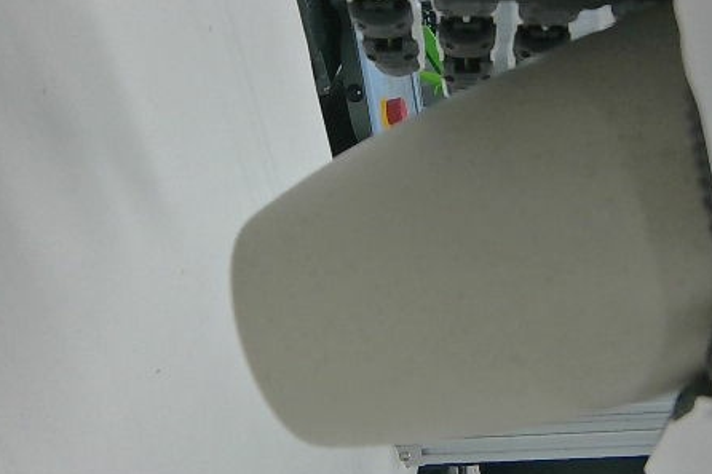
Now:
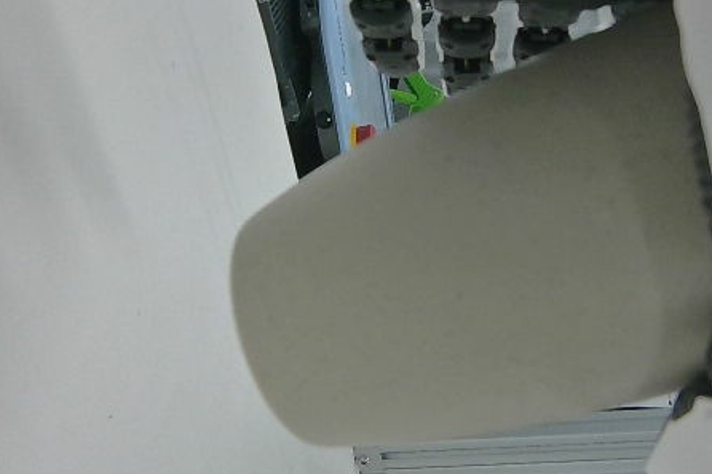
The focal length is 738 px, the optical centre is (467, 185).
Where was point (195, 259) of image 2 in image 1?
[235, 224]
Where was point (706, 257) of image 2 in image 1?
moved
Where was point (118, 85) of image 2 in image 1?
[160, 48]
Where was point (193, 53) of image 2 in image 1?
[230, 20]
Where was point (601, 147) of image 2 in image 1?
moved
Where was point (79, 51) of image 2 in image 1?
[122, 13]
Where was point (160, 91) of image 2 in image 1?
[199, 57]
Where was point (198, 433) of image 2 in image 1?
[241, 395]
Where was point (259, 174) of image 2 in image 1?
[294, 144]
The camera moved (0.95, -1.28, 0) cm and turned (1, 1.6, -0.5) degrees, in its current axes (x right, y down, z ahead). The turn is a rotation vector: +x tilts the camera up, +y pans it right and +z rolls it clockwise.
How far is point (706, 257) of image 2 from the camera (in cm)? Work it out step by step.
In image 1: it moved, so can't triangulate
Depth by eye ≈ 9.9 cm
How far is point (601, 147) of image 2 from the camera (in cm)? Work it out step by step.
In image 1: it moved, so can't triangulate
Depth by eye ≈ 10.4 cm
